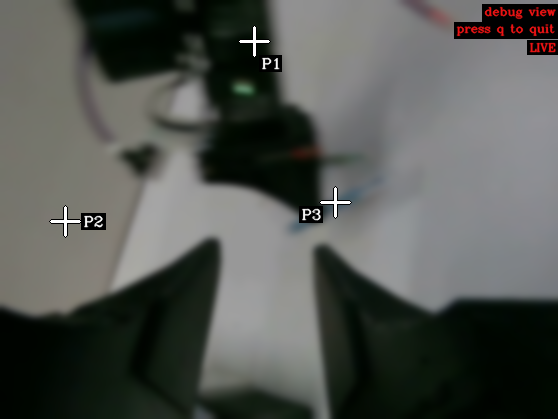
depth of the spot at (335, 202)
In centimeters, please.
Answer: 33.9 cm.
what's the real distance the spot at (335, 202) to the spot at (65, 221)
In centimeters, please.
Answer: 46.4 cm.
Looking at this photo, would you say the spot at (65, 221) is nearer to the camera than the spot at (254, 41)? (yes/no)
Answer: No.
